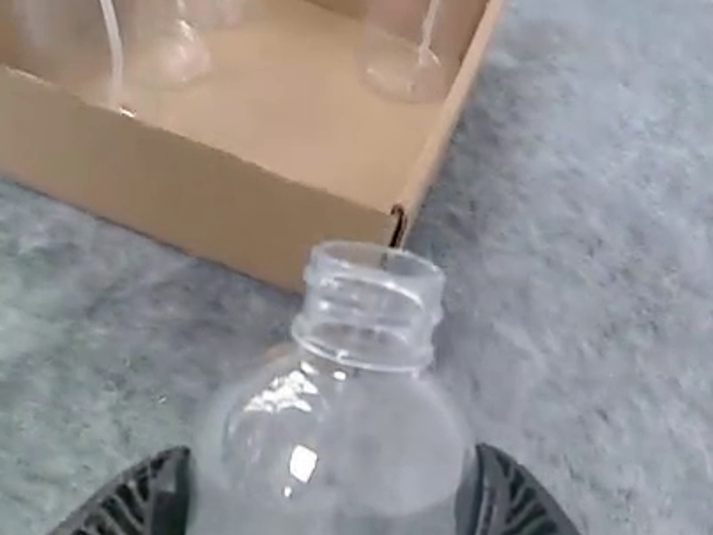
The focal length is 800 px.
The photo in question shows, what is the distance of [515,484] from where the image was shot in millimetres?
119

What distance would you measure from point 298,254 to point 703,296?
145mm

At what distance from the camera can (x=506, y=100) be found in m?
0.33

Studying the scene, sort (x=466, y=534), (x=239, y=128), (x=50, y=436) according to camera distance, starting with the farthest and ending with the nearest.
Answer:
(x=239, y=128) > (x=50, y=436) > (x=466, y=534)

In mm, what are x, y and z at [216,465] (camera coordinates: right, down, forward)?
(-22, 31, 124)

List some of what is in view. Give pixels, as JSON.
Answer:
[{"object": "capless clear bottle", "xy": [347, 358]}]

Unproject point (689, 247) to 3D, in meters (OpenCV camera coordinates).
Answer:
(0.121, -0.007, 0.301)

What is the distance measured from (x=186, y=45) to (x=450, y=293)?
157 mm

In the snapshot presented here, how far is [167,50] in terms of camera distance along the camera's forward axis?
330 millimetres

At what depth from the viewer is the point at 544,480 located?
0.23 metres

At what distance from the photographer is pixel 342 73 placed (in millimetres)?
340

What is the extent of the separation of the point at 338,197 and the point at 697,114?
20.2 centimetres

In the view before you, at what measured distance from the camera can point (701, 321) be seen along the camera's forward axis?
0.917 feet

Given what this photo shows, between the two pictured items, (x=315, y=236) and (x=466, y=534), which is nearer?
(x=466, y=534)

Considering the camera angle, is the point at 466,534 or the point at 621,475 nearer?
the point at 466,534

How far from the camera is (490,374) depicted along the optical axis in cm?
25.3

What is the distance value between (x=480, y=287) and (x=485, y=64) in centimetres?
11.8

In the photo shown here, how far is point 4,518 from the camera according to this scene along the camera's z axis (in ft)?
0.67
